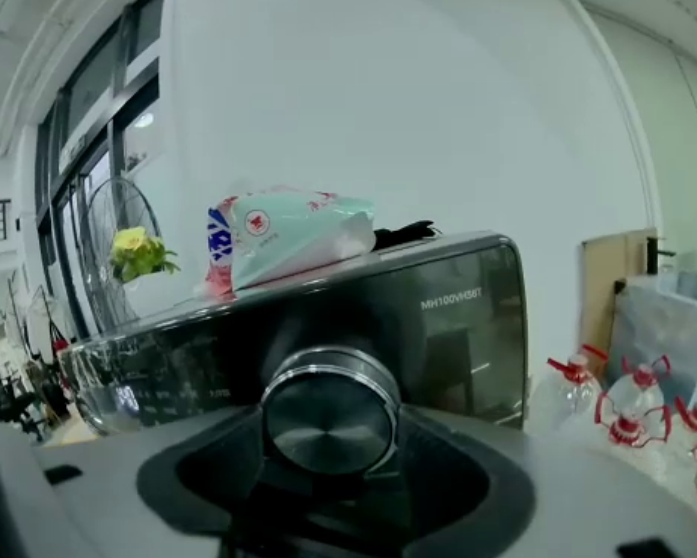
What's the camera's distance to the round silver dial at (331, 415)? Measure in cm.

8.5 centimeters

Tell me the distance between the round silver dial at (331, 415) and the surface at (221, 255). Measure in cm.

24.1 centimeters

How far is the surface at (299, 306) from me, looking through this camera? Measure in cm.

10.2 centimeters

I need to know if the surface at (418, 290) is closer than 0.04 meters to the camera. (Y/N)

N

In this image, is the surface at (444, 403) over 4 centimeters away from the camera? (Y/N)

Y

